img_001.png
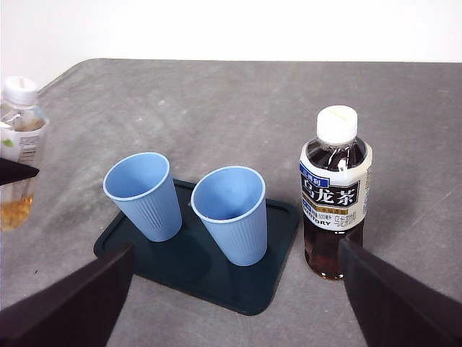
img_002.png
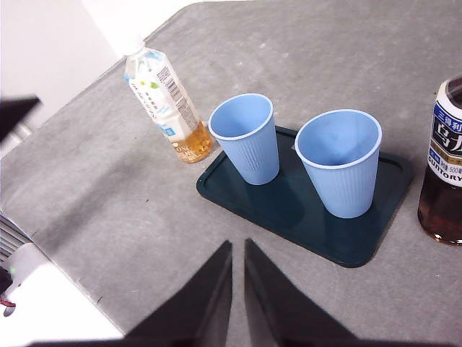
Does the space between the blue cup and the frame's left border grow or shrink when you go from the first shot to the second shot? Grow
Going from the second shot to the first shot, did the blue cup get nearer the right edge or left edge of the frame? Left edge
